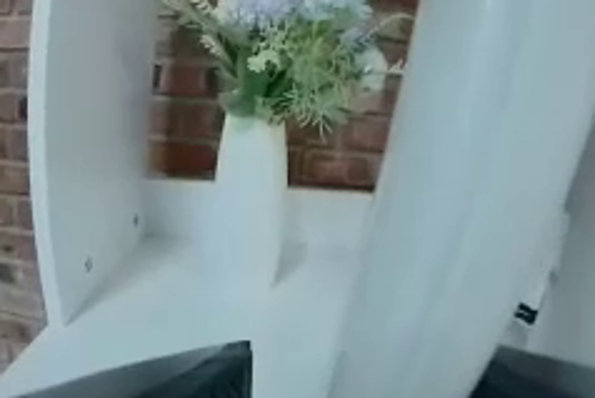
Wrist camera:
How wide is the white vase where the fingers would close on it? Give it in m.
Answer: My estimate is 0.065 metres.
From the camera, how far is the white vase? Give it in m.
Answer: Maybe 0.359 metres.
